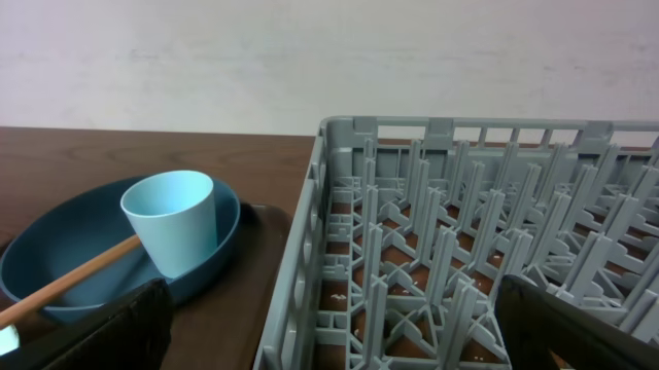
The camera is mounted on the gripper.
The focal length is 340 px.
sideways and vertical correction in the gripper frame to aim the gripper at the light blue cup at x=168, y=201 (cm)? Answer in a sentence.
Aligning the claw with the light blue cup at x=168, y=201 in gripper coordinates takes 14.8 centimeters to the left and 7.2 centimeters down.

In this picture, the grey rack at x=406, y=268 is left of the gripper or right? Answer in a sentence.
To center on the grey rack at x=406, y=268, the arm must translate right.

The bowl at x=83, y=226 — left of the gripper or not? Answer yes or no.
yes

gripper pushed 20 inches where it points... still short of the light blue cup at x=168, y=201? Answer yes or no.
no

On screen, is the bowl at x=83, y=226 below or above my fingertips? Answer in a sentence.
In the shot, the bowl at x=83, y=226 is above the fingertips.

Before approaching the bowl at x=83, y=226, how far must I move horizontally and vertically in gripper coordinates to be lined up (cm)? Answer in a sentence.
The alignment correction needed for the bowl at x=83, y=226 in the gripper's own frame is 25.3 centimeters to the left and 11.2 centimeters down.

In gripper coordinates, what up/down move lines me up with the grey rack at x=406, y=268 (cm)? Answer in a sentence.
The up/down offset of the grey rack at x=406, y=268 from the tool axis, in the tool frame, is 13.3 centimeters down.

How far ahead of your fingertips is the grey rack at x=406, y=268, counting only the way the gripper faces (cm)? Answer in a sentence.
In the gripper's forward direction, the gap from the tips to the grey rack at x=406, y=268 measures 18.2 centimeters.

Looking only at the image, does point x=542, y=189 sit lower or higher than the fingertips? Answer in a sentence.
In the image, point x=542, y=189 appears higher than the fingertips.

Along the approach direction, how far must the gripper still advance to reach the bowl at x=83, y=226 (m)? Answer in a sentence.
Ignoring sideways offset, the bowl at x=83, y=226 is ahead of the fingertips along the approach axis by 0.220 meters.

